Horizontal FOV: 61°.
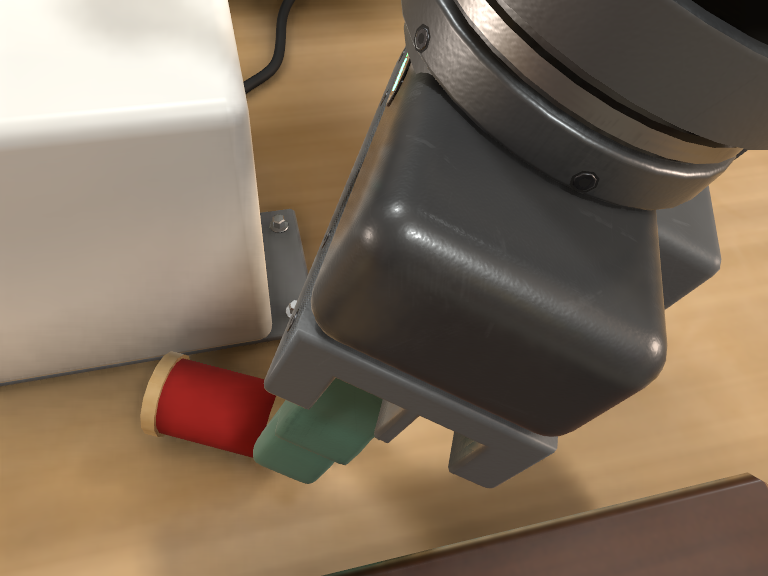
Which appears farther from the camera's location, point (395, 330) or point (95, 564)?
point (95, 564)

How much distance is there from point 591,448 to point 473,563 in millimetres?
135

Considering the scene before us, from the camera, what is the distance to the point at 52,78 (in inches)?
6.78

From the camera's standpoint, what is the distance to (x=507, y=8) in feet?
0.287

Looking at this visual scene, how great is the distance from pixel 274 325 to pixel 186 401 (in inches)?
2.31

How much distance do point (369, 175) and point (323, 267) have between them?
15 millimetres

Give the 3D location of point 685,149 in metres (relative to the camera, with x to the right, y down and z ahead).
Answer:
(0.042, -0.019, 0.092)

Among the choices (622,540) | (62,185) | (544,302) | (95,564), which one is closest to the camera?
(544,302)

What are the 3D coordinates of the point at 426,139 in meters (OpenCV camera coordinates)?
(0.006, -0.020, 0.090)

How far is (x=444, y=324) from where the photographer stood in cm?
8.7

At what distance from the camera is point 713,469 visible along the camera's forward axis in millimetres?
268

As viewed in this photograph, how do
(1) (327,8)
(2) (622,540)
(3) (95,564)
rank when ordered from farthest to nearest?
1. (1) (327,8)
2. (3) (95,564)
3. (2) (622,540)

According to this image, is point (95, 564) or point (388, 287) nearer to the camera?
point (388, 287)

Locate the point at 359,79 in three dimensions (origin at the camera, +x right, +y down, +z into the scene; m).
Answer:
(-0.014, -0.120, 0.377)

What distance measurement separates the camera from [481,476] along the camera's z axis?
11.6 cm

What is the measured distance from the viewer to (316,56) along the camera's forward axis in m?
0.385

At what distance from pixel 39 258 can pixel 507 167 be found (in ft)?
0.537

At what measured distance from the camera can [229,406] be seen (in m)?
0.233

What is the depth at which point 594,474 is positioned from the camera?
0.859ft

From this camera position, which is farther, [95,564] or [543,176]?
[95,564]

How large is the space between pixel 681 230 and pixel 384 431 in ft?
0.217

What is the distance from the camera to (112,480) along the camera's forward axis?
0.801 feet

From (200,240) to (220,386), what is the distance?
56 millimetres
